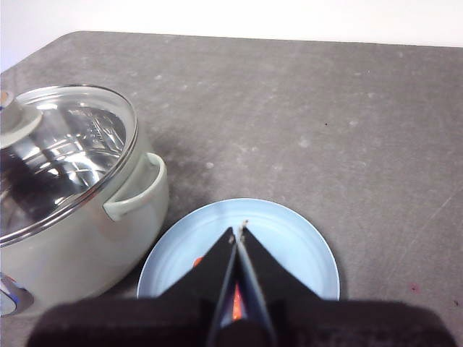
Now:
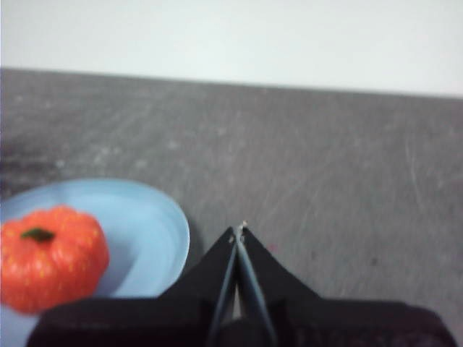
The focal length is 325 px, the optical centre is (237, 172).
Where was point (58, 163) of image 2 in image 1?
[208, 164]
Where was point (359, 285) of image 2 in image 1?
out of view
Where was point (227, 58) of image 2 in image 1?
[358, 13]
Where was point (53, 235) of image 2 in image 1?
hidden
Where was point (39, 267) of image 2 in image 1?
hidden
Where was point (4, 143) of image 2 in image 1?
[160, 137]
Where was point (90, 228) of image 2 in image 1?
hidden
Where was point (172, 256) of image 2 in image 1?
[320, 286]
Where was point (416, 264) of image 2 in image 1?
out of view
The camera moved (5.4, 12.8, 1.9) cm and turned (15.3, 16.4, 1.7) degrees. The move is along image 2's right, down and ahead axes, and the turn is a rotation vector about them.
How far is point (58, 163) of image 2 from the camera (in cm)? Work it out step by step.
Match in image 1: (208, 164)
Lens distortion: small
Corrected for the turn = (208, 164) rotated by (-15.3, -16.4, -1.7) degrees = (107, 258)
Shift in y = 258 - 163 = 95 px
Pixels from centre = 258 - 172 = 86 px
Depth = (focal length · move down - pixels from centre · move ahead) / shift = (325 · 12.8 - 86 · 1.9) / 95 = (4160 - 163.4) / 95 = 3996.6 / 95 = 42.1 cm
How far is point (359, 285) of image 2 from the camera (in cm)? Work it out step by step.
Match in image 1: out of view, so can't triangulate
Depth ≈ 27.0 cm
